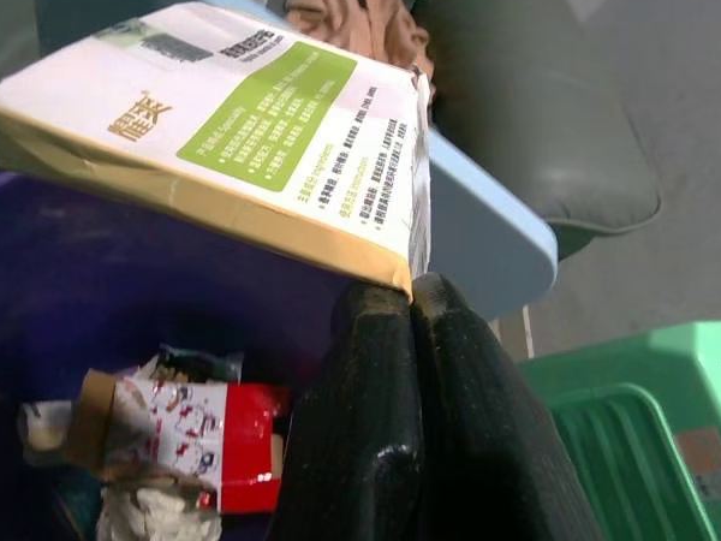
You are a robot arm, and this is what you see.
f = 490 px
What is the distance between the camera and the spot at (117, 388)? 15.7 inches
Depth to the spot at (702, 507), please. 18.1 inches
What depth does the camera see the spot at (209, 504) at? 15.4 inches
